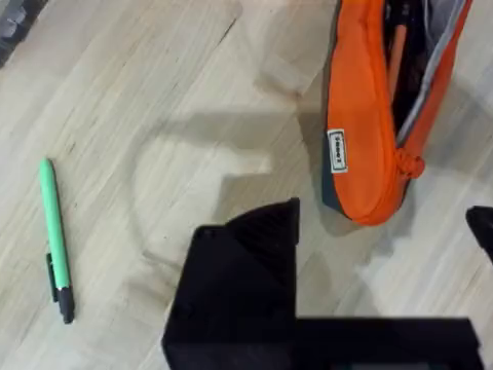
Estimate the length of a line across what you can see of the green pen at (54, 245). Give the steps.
Real size ≈ 14.3 cm
Edge pixels: (42, 160), (66, 322)
Apparent size = √((66 - 42)² + (322 - 160)²) = 164 px
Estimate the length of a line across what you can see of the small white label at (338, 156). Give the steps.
Real size ≈ 3.8 cm
Edge pixels: (335, 129), (340, 172)
Apparent size = √((340 - 335)² + (172 - 129)²) = 43 px
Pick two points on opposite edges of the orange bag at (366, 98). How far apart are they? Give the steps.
Real size ≈ 9.5 cm
Edge pixels: (328, 88), (434, 117)
Apparent size = √((434 - 328)² + (117 - 88)²) = 110 px
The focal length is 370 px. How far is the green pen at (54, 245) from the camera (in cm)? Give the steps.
Depth = focal length · real size / apparent size = 370 · 14.3 / 164 = 32.3 cm
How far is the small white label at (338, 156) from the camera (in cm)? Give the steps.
Depth = focal length · real size / apparent size = 370 · 3.8 / 43 = 32.7 cm
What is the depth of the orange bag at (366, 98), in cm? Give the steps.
Depth = focal length · real size / apparent size = 370 · 9.5 / 110 = 32.0 cm
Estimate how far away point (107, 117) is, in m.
0.335
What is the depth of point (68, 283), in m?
0.329
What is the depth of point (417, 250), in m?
0.380
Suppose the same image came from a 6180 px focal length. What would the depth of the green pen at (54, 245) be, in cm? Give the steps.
Depth = focal length · real size / apparent size = 6180 · 14.3 / 164 = 538.9 cm
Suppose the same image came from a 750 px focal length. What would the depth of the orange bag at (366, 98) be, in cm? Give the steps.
Depth = focal length · real size / apparent size = 750 · 9.5 / 110 = 64.8 cm
